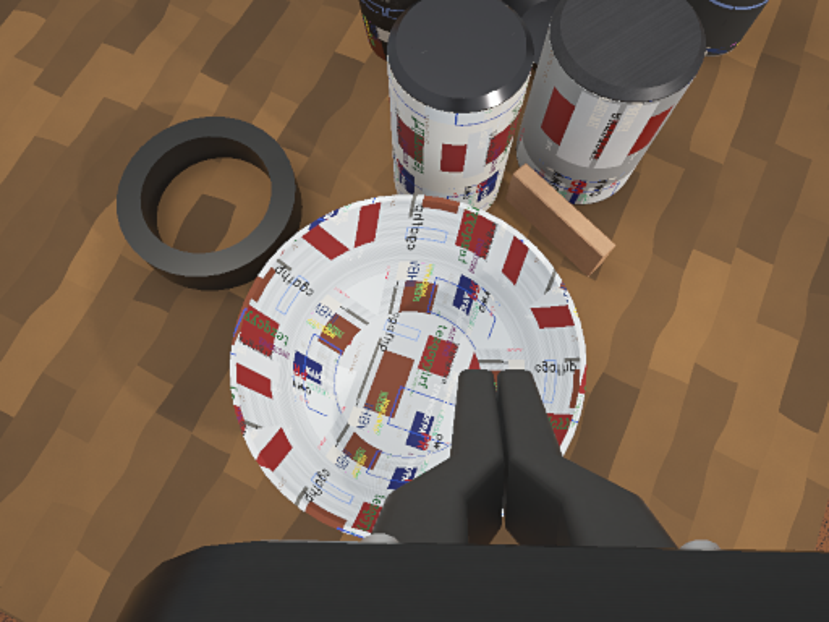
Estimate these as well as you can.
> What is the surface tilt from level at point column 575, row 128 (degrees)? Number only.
90
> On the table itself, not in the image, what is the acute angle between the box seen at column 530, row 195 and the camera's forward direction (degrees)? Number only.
43
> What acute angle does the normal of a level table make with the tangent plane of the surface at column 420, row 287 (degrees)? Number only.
32
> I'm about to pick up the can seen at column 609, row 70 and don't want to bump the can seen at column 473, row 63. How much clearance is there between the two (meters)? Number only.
0.013
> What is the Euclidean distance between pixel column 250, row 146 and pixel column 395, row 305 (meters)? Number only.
0.130
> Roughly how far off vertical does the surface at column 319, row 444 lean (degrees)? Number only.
31
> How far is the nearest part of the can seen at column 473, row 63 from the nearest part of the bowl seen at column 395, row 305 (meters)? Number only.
0.015
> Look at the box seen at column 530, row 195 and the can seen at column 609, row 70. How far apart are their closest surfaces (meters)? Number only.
0.007
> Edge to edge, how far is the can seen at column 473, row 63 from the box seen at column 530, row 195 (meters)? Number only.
0.005
